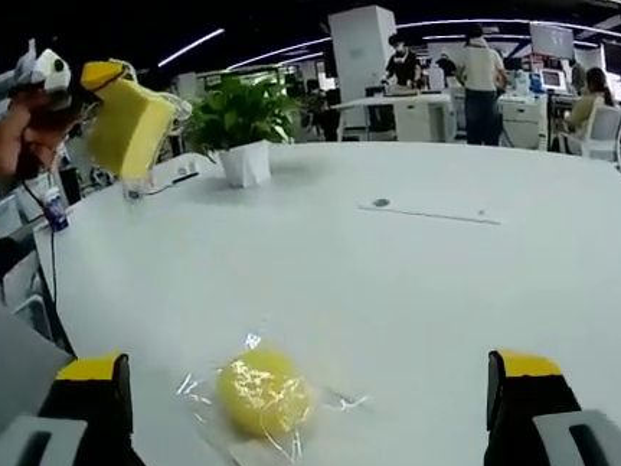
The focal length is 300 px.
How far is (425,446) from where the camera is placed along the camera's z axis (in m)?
0.191

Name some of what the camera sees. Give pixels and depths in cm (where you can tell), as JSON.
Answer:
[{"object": "white round bench", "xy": [539, 271], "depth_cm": 33.4}, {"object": "potted green plant", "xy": [244, 126], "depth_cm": 79.3}, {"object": "yellow rectangular silicone block", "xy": [128, 126], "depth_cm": 23.2}, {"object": "clear plastic wrapper", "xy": [264, 391]}]

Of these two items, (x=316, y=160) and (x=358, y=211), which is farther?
(x=316, y=160)

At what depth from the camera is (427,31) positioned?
542.0 centimetres

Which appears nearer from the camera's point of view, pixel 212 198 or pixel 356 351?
pixel 356 351

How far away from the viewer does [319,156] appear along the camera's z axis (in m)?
1.086

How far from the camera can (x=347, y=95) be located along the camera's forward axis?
18.014ft

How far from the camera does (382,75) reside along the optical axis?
16.325 feet

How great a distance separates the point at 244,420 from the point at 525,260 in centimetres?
41.6

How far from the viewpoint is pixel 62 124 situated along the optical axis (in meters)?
0.252

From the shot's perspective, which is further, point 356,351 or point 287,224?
point 287,224

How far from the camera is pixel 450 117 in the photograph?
115.04 inches

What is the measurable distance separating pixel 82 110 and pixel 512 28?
788.8cm

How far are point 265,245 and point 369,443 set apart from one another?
1.298 ft

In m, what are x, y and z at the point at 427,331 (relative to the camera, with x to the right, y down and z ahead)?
(0.129, 0.109, 0.306)

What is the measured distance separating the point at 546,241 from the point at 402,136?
2.981m

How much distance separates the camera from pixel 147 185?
1240 mm

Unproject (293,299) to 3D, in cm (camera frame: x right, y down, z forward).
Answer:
(-2.3, 8.9, 40.1)
